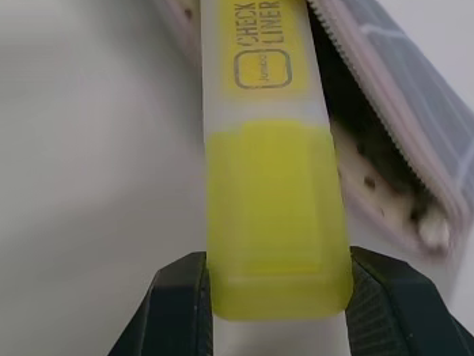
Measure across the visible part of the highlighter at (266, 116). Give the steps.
Physical size ≈ 2.5 cm
Edges: (203, 121), (327, 113)
Size in pixels = √((327 - 203)² + (121 - 113)²) = 124 px
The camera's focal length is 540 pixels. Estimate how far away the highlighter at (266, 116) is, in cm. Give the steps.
Distance = focal length × physical size / size in pixels = 540 × 2.5 / 124 = 10.9 cm
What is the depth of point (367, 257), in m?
0.090
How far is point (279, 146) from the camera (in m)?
0.101
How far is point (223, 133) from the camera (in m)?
0.103
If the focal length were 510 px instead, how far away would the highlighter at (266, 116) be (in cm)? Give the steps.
Distance = focal length × physical size / size in pixels = 510 × 2.5 / 124 = 10.3 cm
